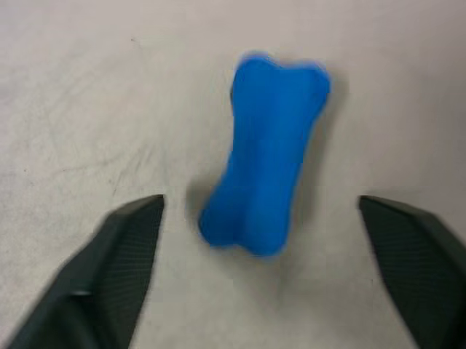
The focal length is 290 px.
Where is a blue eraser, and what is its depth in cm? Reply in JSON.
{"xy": [279, 99], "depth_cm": 10.3}
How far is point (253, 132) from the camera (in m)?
0.104
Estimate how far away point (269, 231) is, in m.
0.096
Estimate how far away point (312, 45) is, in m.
0.116
